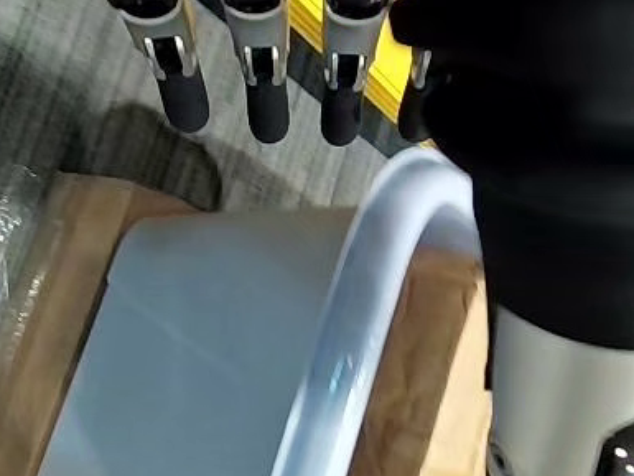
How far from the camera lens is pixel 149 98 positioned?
0.548m

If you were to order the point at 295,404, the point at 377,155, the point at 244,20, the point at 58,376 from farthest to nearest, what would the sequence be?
the point at 377,155 → the point at 58,376 → the point at 295,404 → the point at 244,20

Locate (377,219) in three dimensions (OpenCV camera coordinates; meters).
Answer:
(0.031, -0.009, 0.250)

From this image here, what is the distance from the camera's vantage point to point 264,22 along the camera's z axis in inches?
5.29

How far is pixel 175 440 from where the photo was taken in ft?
1.030

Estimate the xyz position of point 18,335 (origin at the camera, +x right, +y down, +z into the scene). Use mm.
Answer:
(-286, 93, 481)

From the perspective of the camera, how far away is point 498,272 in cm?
8.4

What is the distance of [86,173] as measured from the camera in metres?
0.511

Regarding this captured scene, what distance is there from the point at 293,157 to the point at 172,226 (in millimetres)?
314

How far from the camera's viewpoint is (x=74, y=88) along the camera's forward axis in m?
0.495

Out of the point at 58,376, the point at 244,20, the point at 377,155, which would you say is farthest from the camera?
the point at 377,155

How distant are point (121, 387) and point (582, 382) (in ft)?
1.213

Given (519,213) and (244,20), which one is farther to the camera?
(244,20)

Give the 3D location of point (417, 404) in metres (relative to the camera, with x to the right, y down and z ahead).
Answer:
(0.052, 0.085, 0.248)

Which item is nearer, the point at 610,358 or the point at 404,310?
the point at 610,358

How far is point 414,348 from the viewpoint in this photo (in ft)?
0.849

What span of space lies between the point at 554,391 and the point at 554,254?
3.3 centimetres

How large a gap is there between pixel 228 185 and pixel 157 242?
219 mm

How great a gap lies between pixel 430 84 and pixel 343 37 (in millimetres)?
68

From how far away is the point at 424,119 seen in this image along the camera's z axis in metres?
0.078

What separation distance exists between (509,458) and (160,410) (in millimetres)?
280

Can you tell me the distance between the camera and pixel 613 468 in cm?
9.8

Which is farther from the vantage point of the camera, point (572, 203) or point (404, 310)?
point (404, 310)
